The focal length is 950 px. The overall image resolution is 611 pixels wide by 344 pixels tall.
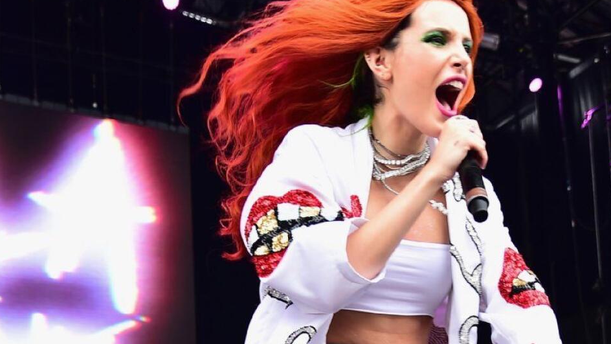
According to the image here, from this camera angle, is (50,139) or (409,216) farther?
(50,139)

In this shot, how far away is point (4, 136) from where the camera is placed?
521 cm

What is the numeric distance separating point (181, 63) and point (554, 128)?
2.68 metres

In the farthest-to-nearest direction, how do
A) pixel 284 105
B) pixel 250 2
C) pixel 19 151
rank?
pixel 250 2
pixel 19 151
pixel 284 105

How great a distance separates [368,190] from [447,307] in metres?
0.22

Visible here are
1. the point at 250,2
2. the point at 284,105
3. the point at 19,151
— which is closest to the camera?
the point at 284,105

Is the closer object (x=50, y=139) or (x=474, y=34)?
(x=474, y=34)

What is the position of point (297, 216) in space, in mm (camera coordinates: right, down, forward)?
(-11, 61, 1301)

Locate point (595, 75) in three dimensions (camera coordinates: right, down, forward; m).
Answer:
(2.09, -0.69, 6.85)

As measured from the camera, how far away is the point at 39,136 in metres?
5.37

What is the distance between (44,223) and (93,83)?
128cm

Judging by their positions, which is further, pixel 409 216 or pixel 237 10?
pixel 237 10

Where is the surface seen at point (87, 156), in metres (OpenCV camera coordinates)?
(-1.26, -0.09, 5.45)

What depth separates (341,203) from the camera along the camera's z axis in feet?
4.78

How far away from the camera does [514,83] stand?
7.04 metres

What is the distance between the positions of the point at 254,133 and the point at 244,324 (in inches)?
204

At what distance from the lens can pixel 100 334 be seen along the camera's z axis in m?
5.31

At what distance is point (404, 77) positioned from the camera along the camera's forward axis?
150cm

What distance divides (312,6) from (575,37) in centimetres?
516

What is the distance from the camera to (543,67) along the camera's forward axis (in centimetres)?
656

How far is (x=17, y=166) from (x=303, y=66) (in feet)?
12.9

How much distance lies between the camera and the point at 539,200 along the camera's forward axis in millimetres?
7164

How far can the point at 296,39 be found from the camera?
63.0 inches
